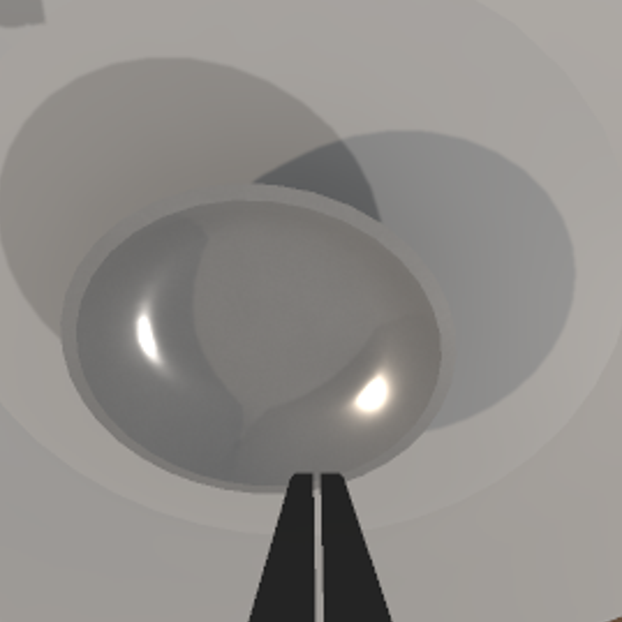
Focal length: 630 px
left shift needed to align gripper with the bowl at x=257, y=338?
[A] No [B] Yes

B

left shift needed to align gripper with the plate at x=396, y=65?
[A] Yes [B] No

B

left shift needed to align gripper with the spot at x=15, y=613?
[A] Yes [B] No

A

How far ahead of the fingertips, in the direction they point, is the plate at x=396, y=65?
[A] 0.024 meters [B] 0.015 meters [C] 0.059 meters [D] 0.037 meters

C

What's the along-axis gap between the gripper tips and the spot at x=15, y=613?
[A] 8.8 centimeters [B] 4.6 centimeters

B

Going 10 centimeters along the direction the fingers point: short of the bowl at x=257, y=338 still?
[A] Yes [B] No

B

